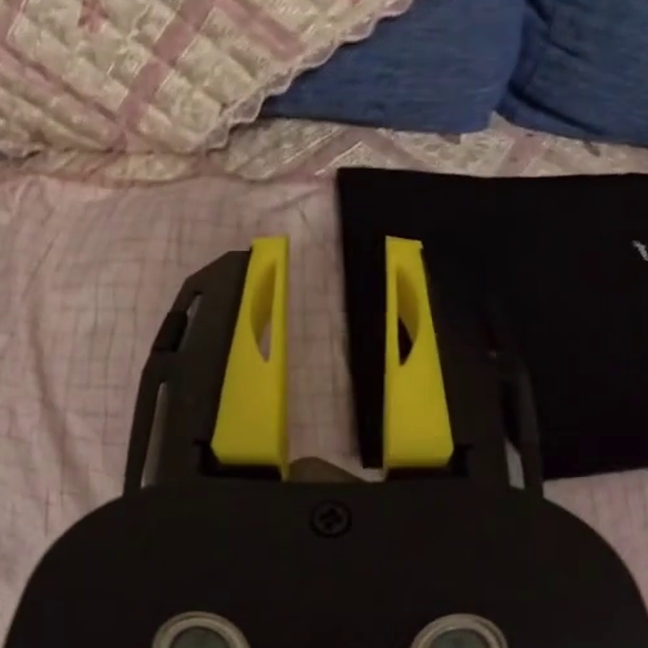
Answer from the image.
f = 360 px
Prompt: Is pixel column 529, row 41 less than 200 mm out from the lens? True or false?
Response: false

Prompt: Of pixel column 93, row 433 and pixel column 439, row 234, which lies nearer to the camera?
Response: pixel column 93, row 433

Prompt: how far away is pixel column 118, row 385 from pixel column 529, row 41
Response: 713 mm

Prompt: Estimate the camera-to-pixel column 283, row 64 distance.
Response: 327 mm

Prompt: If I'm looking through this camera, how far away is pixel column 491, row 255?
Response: 396 mm

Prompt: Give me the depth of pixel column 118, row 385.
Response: 317 mm

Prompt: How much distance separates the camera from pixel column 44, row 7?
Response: 227 mm

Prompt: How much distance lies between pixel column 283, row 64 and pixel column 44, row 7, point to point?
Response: 307 mm

